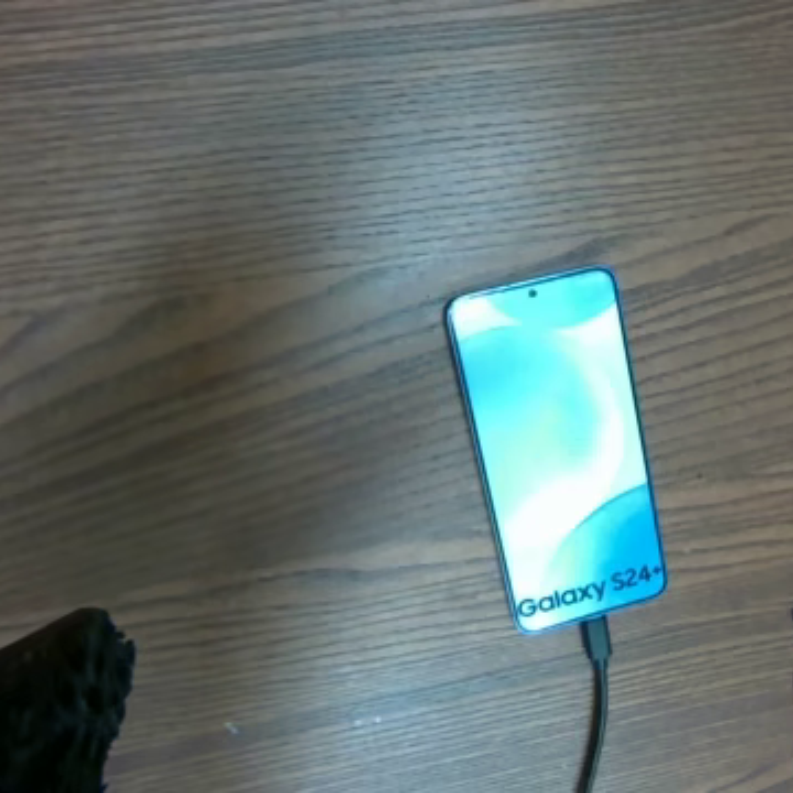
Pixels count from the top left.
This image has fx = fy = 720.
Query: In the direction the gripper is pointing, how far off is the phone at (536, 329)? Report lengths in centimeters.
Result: 21.7 centimeters
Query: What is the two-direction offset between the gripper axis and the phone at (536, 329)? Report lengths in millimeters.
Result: right 28 millimeters, down 36 millimeters
